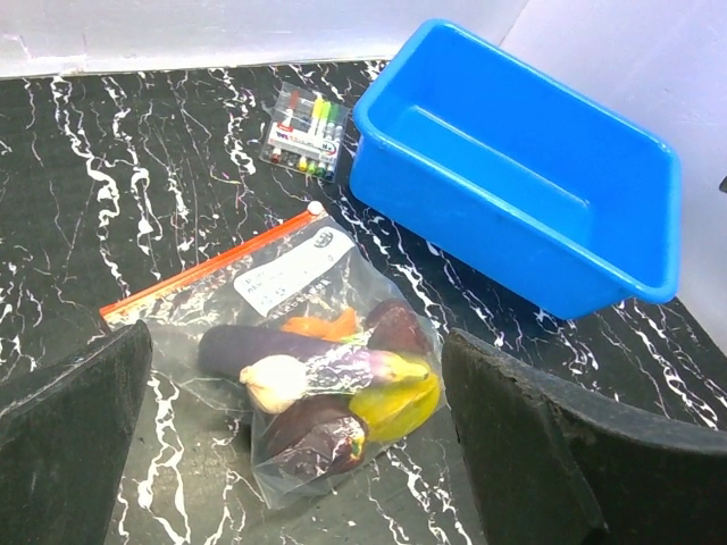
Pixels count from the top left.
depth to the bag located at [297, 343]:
41.7 centimetres
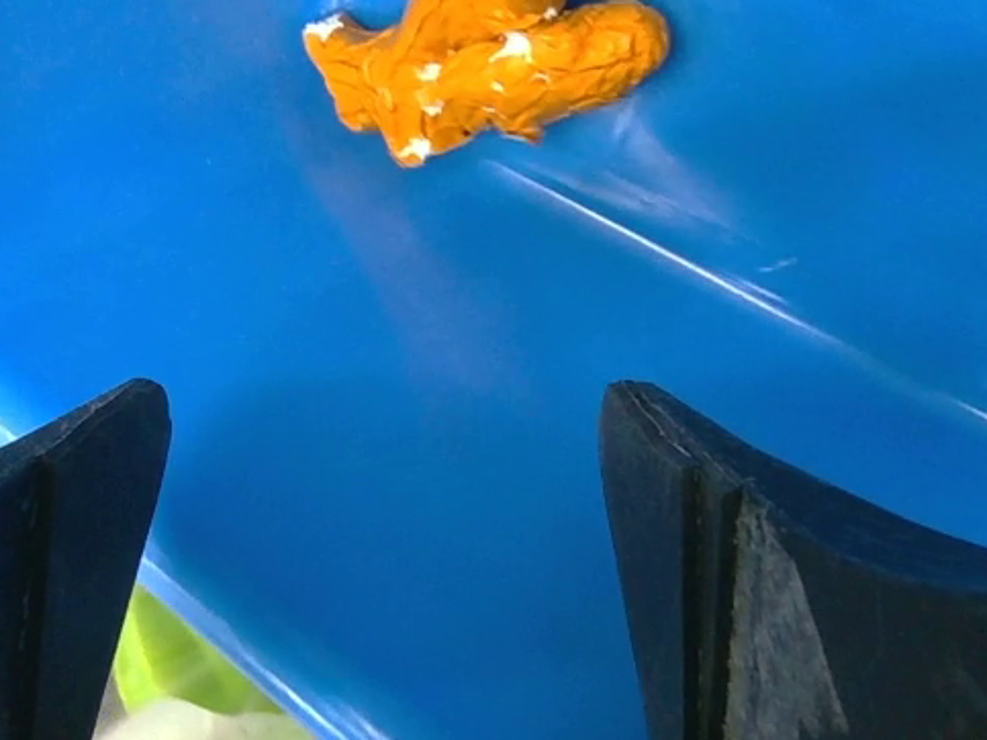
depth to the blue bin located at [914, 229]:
17.2 centimetres
